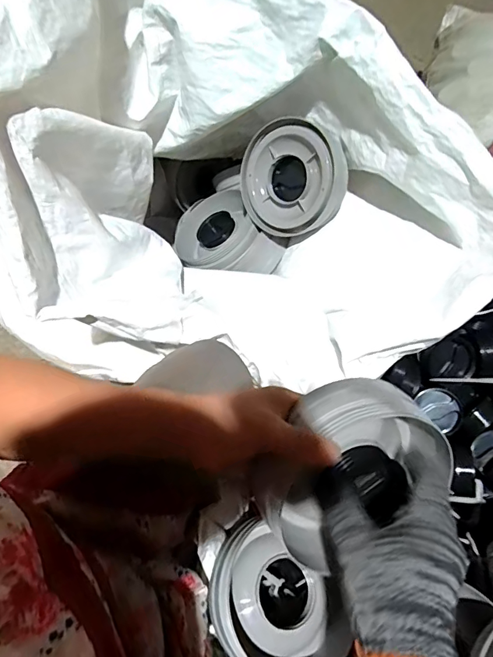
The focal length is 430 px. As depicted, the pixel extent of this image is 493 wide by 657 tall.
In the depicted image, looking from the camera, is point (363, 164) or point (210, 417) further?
point (363, 164)

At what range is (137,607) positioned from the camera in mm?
362

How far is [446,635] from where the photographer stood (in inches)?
9.92

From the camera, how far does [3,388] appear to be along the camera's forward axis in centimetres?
32.4

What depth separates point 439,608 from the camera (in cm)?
25.6

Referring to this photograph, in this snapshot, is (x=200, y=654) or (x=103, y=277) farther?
(x=103, y=277)

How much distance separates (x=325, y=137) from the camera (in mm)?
612

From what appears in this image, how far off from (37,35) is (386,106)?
0.38 m

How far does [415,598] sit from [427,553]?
0.03m

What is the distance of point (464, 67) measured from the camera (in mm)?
928

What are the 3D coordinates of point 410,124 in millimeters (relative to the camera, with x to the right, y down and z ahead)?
(189, -235, 501)

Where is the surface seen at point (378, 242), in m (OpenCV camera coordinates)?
(0.192, -0.126, 0.633)

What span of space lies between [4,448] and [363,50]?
1.804ft

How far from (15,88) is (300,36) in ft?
1.08

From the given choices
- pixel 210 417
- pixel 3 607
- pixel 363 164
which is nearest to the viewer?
pixel 3 607

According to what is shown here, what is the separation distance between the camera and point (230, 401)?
12.68 inches

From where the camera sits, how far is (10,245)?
448 millimetres

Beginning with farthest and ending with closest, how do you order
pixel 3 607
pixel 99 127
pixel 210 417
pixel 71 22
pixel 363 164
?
pixel 363 164
pixel 99 127
pixel 71 22
pixel 210 417
pixel 3 607

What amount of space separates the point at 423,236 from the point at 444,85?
1.870ft

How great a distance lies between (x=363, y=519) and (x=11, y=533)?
22.3cm

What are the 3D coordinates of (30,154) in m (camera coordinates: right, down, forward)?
(-0.224, -0.181, 0.450)

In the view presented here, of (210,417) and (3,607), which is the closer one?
(3,607)

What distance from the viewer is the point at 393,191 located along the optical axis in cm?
68.4
